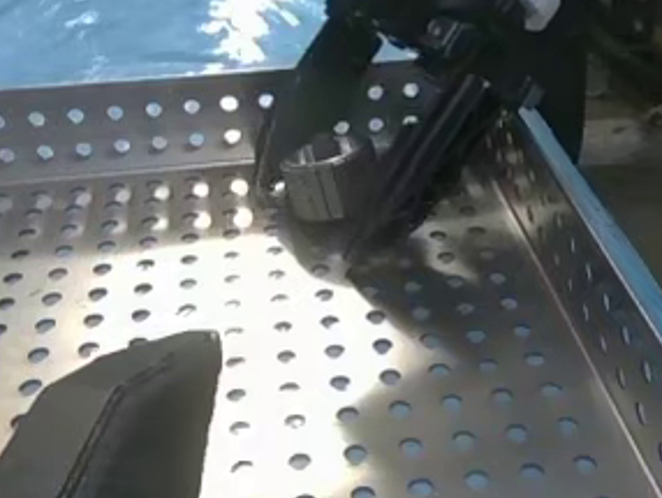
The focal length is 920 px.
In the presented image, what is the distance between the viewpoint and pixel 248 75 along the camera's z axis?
1.211 ft

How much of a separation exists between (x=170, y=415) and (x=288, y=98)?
27.4 cm

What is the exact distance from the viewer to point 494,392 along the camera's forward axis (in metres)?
0.26

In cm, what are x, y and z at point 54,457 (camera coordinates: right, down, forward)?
(-2.2, 1.7, 7.4)

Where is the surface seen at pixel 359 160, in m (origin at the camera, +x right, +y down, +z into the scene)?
(0.011, -0.031, 0.329)

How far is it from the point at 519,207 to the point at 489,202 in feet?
0.06

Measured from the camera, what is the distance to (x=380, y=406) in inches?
10.06

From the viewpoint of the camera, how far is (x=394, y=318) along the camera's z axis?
290mm

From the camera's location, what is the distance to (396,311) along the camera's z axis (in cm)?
29.2

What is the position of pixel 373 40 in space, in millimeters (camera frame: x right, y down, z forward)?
(16, -77, 343)

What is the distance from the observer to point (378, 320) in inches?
11.47

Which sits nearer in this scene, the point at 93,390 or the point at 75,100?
the point at 93,390

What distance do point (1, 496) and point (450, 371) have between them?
206mm

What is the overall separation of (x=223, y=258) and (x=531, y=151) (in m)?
0.11

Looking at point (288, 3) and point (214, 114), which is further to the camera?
point (288, 3)

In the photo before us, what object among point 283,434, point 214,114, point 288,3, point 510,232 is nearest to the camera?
point 283,434

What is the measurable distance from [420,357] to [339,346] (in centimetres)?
2.6

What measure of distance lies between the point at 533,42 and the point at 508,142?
4.6 cm

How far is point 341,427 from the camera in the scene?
249 millimetres

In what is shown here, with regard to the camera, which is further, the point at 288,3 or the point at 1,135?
the point at 288,3

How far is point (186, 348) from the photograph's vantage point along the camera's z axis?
0.311ft

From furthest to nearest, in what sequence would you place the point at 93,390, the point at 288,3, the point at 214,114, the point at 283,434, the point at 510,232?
the point at 288,3 > the point at 214,114 > the point at 510,232 > the point at 283,434 > the point at 93,390

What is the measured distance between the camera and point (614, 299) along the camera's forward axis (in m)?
0.25
